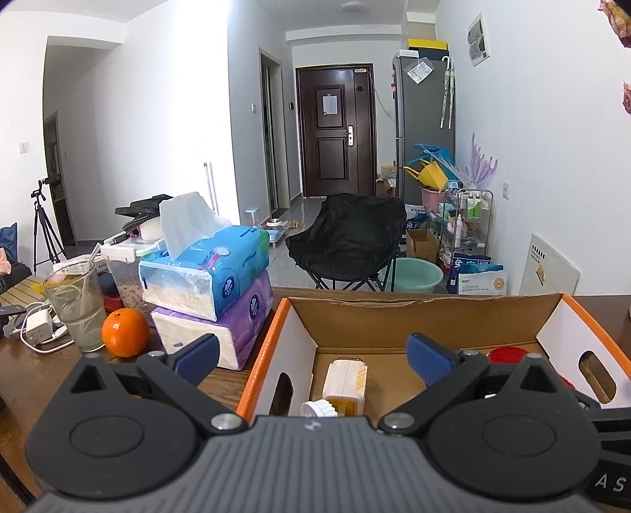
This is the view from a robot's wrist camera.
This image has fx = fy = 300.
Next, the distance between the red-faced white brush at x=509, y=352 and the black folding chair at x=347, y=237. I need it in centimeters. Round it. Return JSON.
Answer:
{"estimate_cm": 137}
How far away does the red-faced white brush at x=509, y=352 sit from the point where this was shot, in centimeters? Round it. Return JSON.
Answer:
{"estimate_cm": 24}
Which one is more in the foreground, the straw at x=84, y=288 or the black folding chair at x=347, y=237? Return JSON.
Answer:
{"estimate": "straw"}
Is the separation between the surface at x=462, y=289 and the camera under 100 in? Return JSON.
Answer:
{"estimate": true}
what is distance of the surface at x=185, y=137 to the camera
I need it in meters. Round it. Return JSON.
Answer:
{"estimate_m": 2.38}
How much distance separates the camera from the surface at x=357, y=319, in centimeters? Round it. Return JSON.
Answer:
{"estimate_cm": 29}
